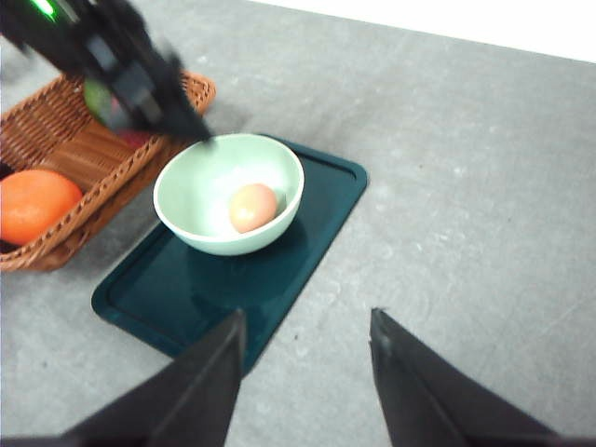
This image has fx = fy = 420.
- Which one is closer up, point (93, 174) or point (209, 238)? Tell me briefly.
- Point (209, 238).
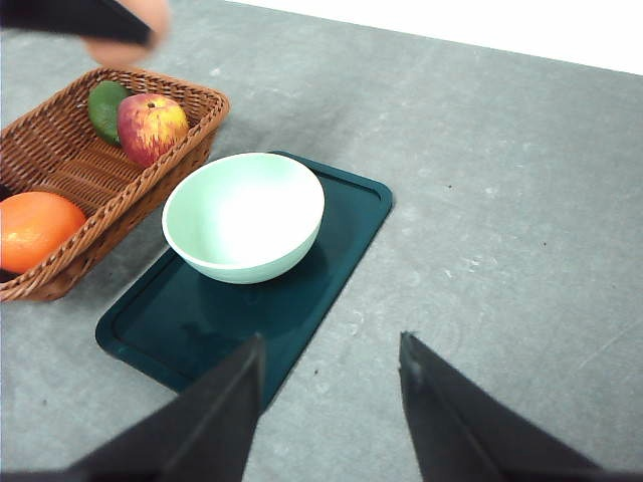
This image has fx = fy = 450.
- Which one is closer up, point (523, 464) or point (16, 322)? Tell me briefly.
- Point (523, 464).
